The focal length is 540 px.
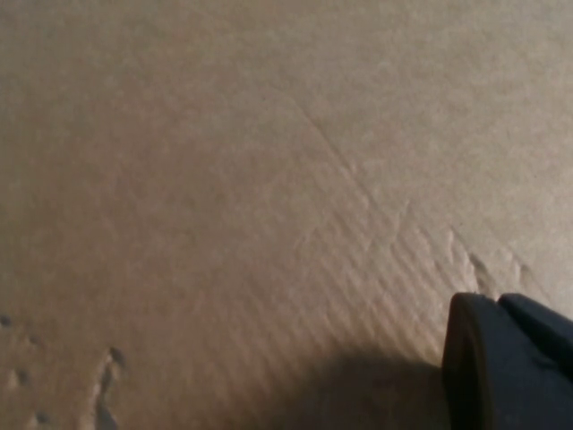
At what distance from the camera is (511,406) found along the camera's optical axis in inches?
3.05

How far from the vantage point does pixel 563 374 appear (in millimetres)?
86

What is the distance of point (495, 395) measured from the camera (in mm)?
80

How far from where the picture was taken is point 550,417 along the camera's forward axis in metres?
0.074

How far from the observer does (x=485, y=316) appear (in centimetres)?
10.5

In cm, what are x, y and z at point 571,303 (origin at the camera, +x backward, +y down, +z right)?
(-13.6, 2.0, 7.2)

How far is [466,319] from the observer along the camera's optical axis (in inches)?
4.18

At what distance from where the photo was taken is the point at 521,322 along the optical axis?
0.103m

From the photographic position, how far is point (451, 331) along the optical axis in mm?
113

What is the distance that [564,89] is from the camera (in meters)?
0.180
